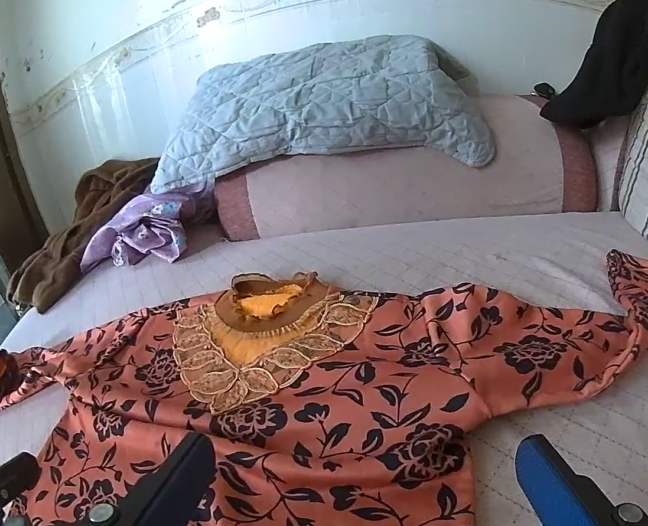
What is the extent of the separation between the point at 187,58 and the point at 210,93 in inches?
10.18

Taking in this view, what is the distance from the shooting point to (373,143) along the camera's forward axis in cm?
59.1

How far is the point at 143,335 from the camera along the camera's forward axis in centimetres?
46.6

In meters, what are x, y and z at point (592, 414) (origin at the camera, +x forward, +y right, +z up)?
(0.240, 0.240, -0.127)

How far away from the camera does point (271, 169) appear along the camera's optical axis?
0.680m

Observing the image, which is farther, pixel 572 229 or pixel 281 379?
pixel 572 229

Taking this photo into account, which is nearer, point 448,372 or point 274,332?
point 448,372

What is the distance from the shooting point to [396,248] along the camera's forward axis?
1.860ft

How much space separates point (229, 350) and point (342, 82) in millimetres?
490

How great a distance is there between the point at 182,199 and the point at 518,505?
0.749 metres

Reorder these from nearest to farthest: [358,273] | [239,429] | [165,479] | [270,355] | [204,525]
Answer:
[165,479], [204,525], [239,429], [270,355], [358,273]

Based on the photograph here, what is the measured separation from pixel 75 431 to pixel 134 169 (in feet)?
2.554

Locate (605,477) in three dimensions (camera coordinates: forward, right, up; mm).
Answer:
(187, 223, -162)

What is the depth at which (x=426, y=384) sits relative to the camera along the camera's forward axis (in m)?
0.283

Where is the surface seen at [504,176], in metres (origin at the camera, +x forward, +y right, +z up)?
(0.597, 0.320, 0.168)

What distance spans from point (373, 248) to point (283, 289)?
176mm

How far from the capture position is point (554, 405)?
0.253 meters

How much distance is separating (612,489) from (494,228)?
1.547ft

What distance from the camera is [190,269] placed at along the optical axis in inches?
24.44

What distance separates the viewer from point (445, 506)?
0.648 ft

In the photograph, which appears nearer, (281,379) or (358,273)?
(281,379)

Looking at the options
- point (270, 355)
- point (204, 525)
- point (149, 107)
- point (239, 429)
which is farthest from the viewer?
point (149, 107)

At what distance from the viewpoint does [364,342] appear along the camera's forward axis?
369 mm
